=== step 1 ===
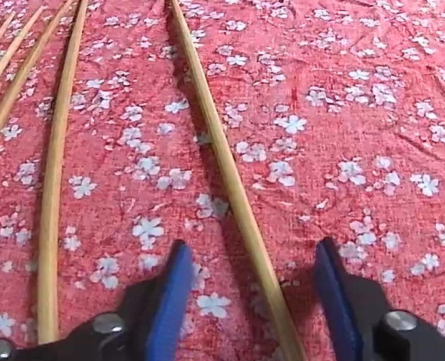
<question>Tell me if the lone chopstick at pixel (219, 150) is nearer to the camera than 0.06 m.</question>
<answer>no</answer>
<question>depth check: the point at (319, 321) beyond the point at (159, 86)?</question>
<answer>no</answer>
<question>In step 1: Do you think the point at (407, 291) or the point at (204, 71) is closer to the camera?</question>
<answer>The point at (407, 291) is closer to the camera.</answer>
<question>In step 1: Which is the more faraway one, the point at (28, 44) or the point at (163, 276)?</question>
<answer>Probably the point at (28, 44).</answer>
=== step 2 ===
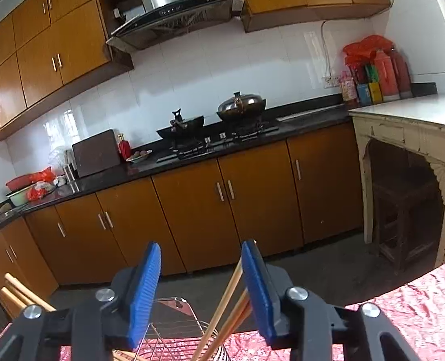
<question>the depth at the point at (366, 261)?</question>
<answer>Approximately 1.185 m.</answer>
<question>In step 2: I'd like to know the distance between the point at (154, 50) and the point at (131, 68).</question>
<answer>Around 0.226 m.</answer>
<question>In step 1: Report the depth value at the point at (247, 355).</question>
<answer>Around 0.110 m.</answer>
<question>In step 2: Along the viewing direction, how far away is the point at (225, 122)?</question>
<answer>Around 1.521 m.</answer>
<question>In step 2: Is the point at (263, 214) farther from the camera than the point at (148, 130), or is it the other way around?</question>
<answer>The point at (148, 130) is deeper.</answer>
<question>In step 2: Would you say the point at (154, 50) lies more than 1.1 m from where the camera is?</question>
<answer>yes</answer>
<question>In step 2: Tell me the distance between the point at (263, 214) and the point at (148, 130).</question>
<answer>Straight line: 1.063 m.</answer>
